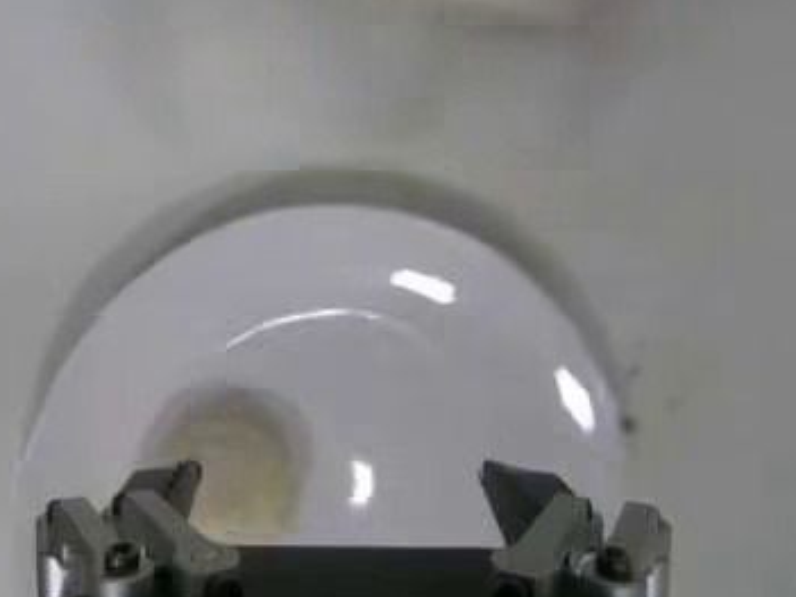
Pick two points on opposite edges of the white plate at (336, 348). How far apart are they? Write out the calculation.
Actual span: about 27.6 cm
Edge pixels: (57, 375), (602, 375)
Span in the image = 602 - 57 = 545 px
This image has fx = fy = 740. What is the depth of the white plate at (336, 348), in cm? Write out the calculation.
Depth = focal length * actual span / span in the image = 740 * 27.6 / 545 = 37.5 cm
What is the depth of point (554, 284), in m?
0.40
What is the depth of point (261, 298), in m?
0.37
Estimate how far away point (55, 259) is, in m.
0.37
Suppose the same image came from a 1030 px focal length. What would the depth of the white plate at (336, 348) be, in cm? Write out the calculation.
Depth = focal length * actual span / span in the image = 1030 * 27.6 / 545 = 52.2 cm
